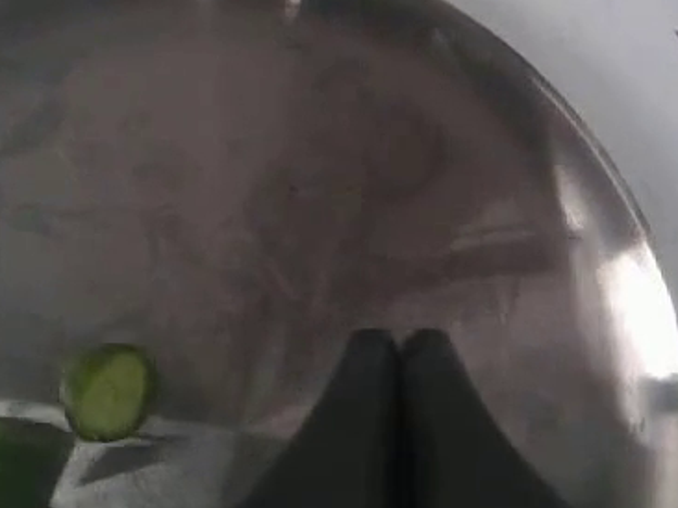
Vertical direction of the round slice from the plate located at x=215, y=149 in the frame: down
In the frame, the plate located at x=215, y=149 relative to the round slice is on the right.
